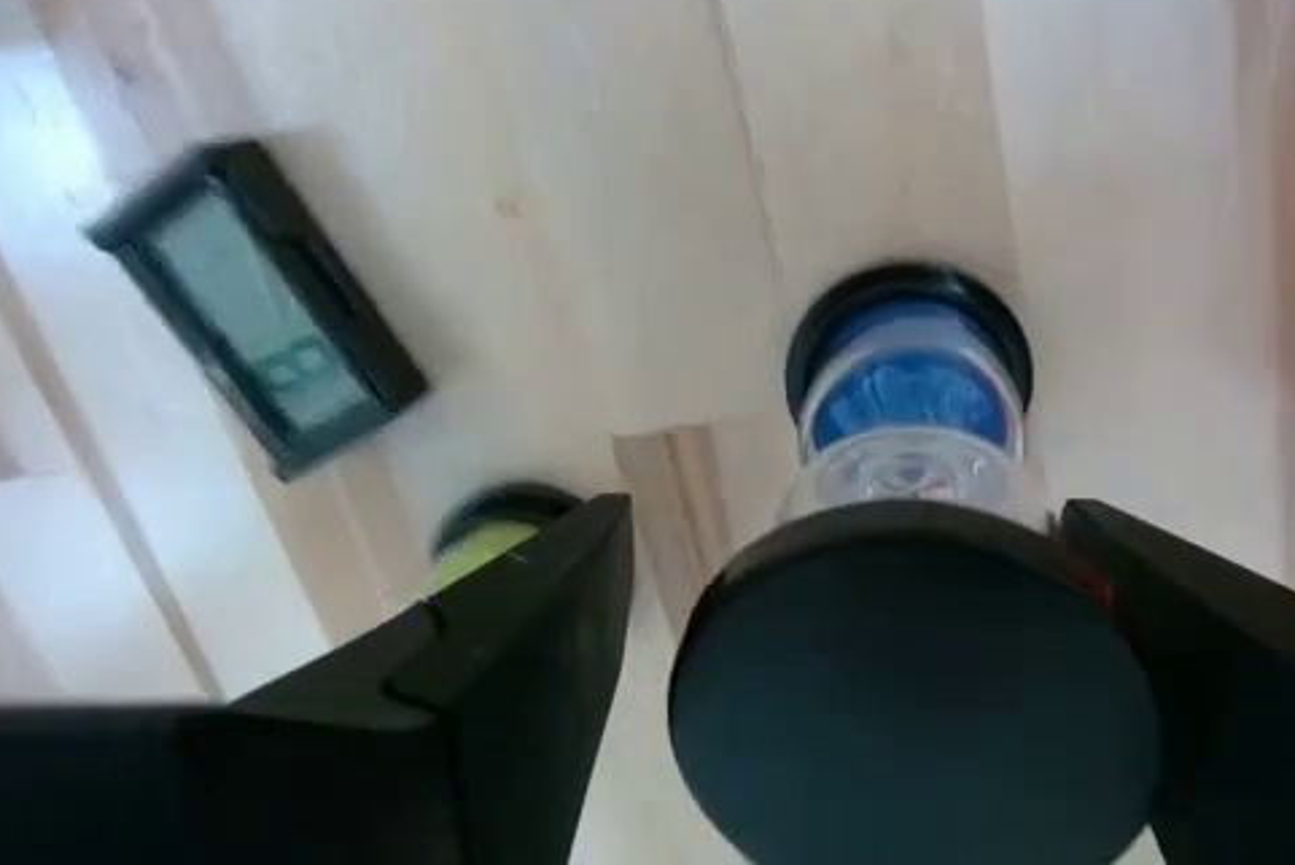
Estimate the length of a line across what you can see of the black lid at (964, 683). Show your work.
Real size: about 3.8 cm
Edge pixels: (671, 683), (1145, 683)
Size in the image = 1145 - 671 = 474 px
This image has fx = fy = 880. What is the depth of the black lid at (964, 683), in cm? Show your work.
Depth = focal length * real size / size in the image = 880 * 3.8 / 474 = 7.1 cm
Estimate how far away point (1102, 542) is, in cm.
9.4
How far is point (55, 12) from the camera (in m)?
0.17
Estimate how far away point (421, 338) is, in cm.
18.4
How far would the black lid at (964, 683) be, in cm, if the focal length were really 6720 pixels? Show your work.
Depth = focal length * real size / size in the image = 6720 * 3.8 / 474 = 53.9 cm
